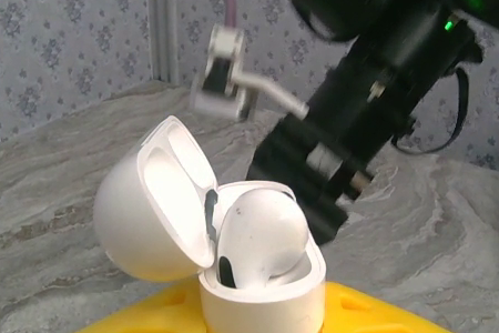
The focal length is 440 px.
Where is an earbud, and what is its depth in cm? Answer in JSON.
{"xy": [263, 239], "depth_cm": 6.8}
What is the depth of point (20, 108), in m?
0.681
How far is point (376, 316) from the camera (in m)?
0.073
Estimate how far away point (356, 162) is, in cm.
24.0
